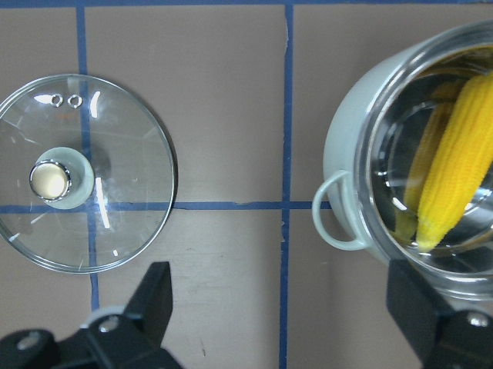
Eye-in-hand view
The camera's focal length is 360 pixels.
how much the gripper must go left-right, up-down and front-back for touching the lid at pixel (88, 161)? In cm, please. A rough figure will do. left by 21 cm; up by 1 cm; forward by 27 cm
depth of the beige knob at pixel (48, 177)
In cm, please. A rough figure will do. 37 cm
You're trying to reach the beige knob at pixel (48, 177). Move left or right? left
